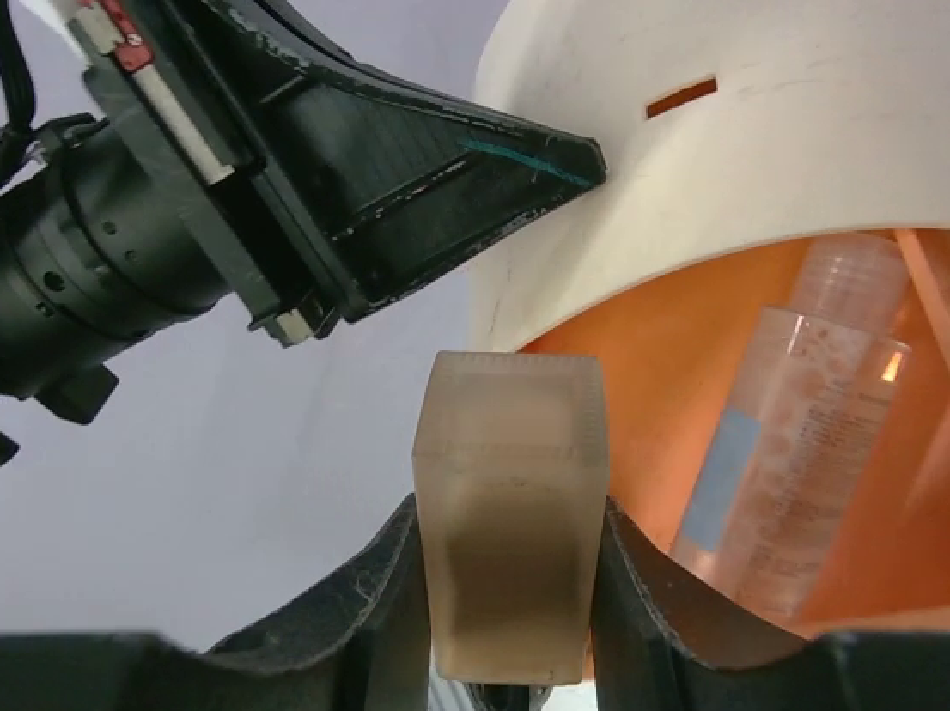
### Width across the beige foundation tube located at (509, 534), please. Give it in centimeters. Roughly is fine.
Something like 3 centimeters.

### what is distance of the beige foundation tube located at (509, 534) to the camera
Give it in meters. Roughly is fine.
Roughly 0.12 meters from the viewpoint.

